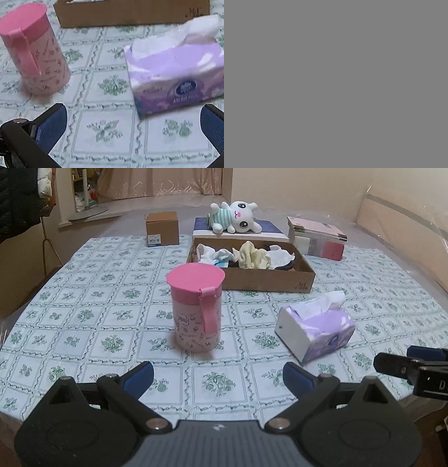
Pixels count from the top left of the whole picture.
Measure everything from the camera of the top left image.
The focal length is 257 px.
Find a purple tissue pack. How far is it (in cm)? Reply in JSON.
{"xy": [179, 69], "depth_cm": 31.7}
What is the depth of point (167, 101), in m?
0.33
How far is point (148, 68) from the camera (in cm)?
32.5
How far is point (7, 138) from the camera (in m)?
0.08
